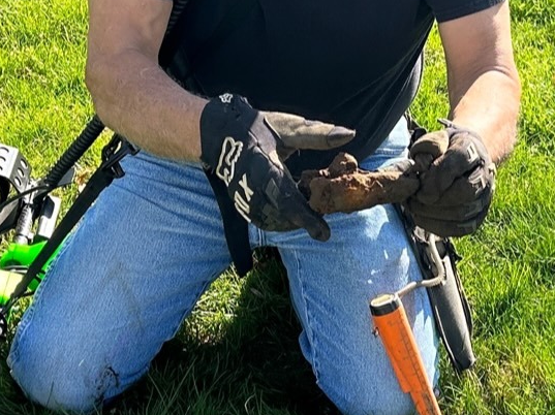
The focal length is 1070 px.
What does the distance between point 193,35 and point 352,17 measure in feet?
1.45

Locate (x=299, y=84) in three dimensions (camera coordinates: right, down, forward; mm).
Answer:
(60, -344, 2975)

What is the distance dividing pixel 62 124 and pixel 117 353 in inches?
52.3

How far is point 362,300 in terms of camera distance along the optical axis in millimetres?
3007

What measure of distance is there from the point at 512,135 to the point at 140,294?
112cm

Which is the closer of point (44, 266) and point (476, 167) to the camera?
point (476, 167)

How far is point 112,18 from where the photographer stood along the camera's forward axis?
2779 mm

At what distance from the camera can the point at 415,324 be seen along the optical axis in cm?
301

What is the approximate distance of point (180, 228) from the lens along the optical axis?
3.10 m

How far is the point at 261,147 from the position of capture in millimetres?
2328

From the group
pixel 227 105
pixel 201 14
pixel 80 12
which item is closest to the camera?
pixel 227 105

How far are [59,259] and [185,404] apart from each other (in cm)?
54

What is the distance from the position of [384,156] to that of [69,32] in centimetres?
189

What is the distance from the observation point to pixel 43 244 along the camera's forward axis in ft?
11.6

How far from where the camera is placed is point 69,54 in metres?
4.43

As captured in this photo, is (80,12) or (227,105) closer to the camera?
(227,105)

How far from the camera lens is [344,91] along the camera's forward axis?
3012 millimetres

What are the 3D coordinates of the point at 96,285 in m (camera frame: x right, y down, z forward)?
(-0.49, 0.21, 3.06)

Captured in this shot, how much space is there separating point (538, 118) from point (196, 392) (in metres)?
1.77

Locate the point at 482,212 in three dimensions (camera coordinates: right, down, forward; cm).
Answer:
(48, 1, 250)

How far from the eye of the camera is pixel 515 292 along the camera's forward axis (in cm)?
339

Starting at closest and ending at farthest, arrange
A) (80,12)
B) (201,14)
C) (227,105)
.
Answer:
(227,105) → (201,14) → (80,12)
